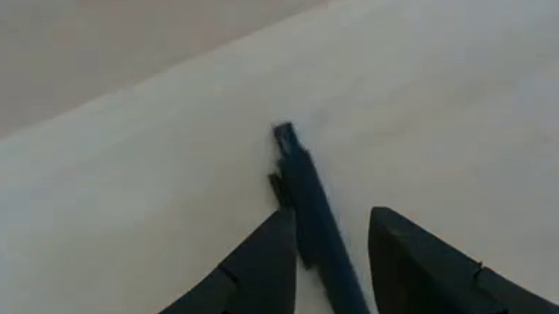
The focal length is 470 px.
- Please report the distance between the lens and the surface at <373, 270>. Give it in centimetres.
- Estimated at 9.7 centimetres.
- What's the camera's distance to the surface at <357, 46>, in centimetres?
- Its depth is about 14.4 centimetres.
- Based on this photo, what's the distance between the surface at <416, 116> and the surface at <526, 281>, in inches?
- ~2.5 inches
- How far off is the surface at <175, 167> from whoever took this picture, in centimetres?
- It's roughly 13.4 centimetres from the lens.
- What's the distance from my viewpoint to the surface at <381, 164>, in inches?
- About 5.6 inches from the camera.
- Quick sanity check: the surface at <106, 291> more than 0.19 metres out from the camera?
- No.
